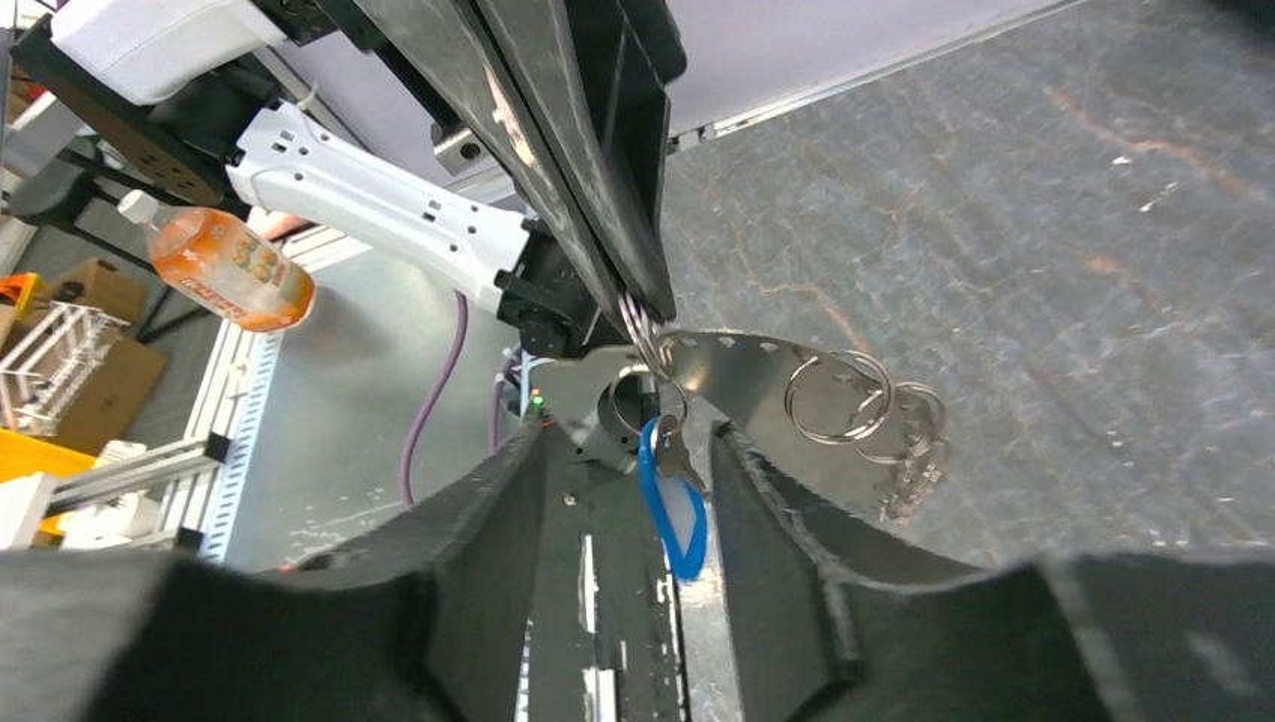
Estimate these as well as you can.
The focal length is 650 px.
I'd like the distance from the camera to the orange bottle. Give it in inches. -> 26.7 inches.
Would a 8 inches slot accommodate the orange bottle widthwise? Write 1 for yes and 0 for no. -> 1
